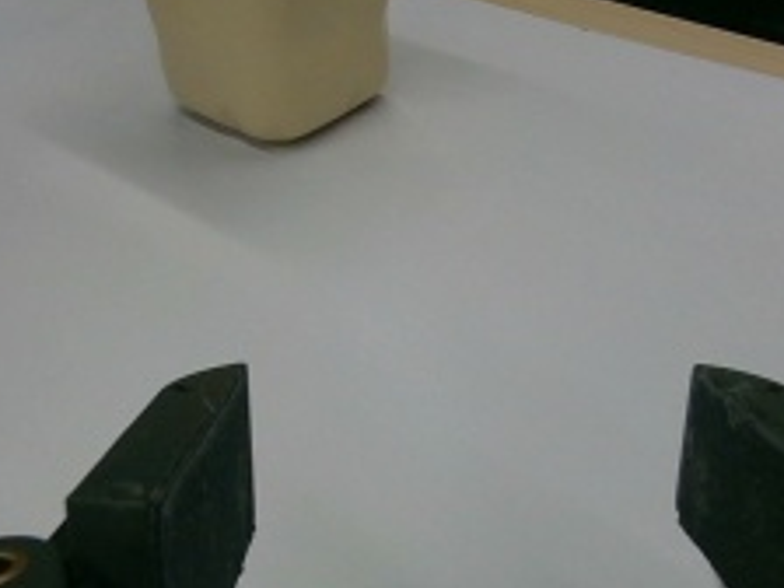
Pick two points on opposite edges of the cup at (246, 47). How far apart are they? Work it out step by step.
Physical size: about 9.6 cm
Edge pixels: (159, 47), (386, 47)
Size in pixels = 386 - 159 = 227 px
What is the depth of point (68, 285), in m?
0.26
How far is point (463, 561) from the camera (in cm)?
18.6
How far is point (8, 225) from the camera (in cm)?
29.1
